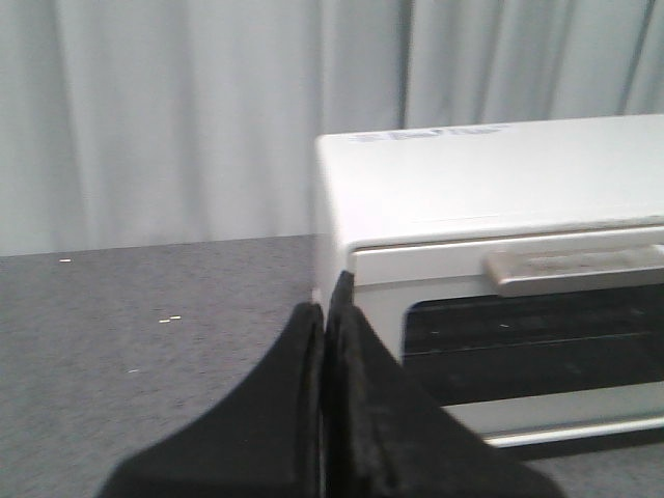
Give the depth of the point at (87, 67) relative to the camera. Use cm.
About 59.8cm
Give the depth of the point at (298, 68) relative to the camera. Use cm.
About 62.4cm
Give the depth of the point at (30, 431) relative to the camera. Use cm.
About 42.5cm
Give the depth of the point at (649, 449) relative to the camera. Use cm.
About 38.4cm
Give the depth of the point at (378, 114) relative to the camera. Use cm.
About 65.9cm
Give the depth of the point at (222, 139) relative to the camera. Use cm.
About 65.7cm
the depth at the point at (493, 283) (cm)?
About 27.5cm
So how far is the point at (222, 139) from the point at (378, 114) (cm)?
About 20.4cm
